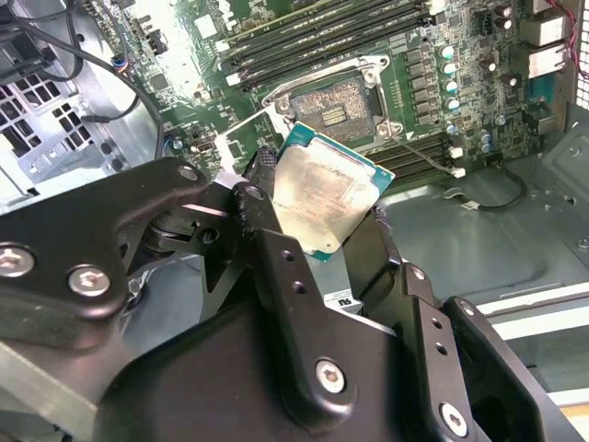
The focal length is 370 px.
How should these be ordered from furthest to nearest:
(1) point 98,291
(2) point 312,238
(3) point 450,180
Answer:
(3) point 450,180, (2) point 312,238, (1) point 98,291

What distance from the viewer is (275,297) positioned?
73mm

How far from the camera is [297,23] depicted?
0.257m

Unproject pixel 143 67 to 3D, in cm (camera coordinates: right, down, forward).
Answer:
(-11.5, -11.7, 28.0)

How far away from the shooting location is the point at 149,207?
85 millimetres

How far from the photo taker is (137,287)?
0.322m

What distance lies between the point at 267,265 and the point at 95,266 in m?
0.033

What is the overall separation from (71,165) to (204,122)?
0.348 feet

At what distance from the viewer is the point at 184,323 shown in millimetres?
302

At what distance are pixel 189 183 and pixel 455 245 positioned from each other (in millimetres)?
230

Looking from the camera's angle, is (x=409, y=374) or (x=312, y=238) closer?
(x=409, y=374)

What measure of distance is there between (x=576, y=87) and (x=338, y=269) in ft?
0.686

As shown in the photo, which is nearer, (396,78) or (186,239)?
(186,239)

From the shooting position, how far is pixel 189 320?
30.2cm

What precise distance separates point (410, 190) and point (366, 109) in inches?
3.61

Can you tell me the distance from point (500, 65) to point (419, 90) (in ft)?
0.201

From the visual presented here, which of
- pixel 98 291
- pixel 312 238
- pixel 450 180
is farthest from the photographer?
pixel 450 180

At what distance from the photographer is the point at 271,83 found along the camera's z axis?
0.284 meters

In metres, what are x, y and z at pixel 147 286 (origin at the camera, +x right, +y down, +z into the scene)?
(-0.145, 0.068, 0.365)

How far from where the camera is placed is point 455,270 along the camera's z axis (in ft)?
0.831

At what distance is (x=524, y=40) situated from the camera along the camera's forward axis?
25.4cm

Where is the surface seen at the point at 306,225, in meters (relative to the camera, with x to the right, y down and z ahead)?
(0.006, 0.002, 0.152)
